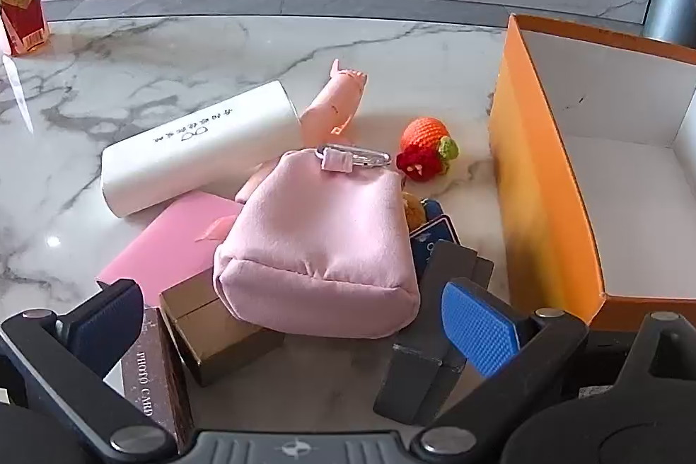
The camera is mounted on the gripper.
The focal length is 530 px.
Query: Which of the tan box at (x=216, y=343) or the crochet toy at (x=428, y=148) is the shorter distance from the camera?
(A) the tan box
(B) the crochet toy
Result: (A) the tan box
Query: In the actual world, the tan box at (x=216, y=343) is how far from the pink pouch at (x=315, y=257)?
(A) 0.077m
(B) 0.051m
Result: (A) 0.077m
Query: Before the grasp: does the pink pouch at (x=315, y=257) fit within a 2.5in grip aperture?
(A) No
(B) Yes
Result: (A) No
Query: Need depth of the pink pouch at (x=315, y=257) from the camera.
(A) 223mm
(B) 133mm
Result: (A) 223mm
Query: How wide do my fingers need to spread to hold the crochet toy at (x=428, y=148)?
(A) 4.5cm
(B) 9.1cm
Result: (A) 4.5cm
